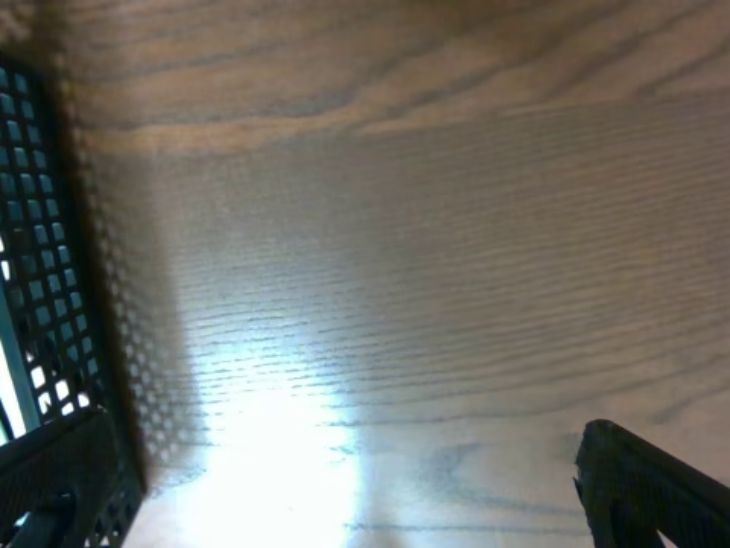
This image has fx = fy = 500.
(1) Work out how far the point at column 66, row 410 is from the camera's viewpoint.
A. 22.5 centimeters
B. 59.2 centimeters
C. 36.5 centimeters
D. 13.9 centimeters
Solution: A
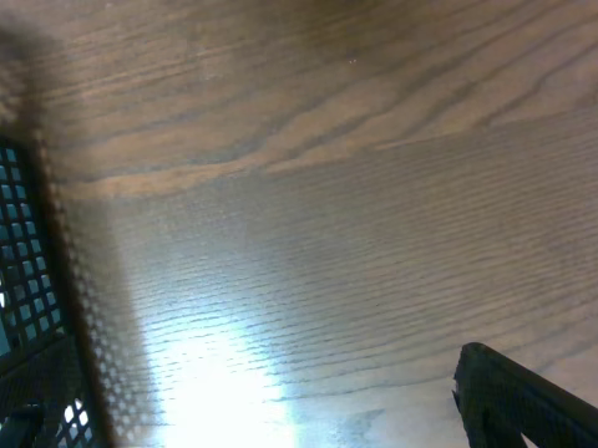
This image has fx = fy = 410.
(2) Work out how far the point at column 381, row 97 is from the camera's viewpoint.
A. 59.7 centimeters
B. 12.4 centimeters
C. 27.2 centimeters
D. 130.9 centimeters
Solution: C
